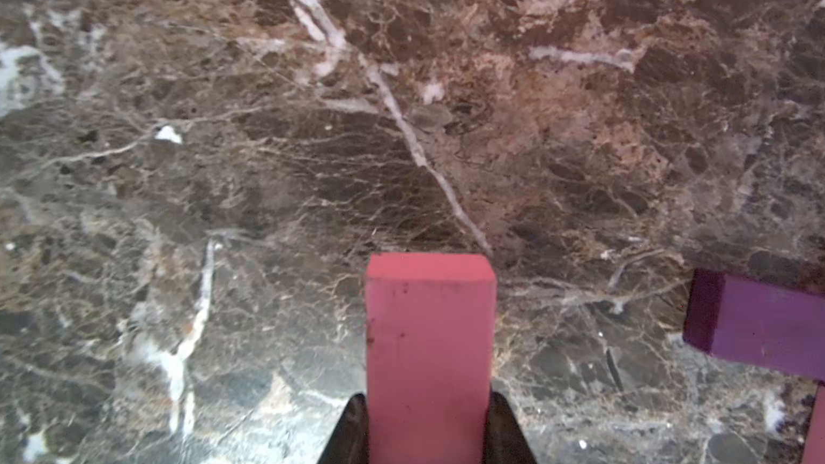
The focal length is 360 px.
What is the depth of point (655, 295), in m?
0.146
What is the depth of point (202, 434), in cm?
13.9
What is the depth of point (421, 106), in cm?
14.0
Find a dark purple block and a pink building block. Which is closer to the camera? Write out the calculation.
Dark purple block: at (780, 329), depth ≈ 13.3 cm
Pink building block: at (429, 319), depth ≈ 8.2 cm
Depths: 8.2 < 13.3
Answer: pink building block
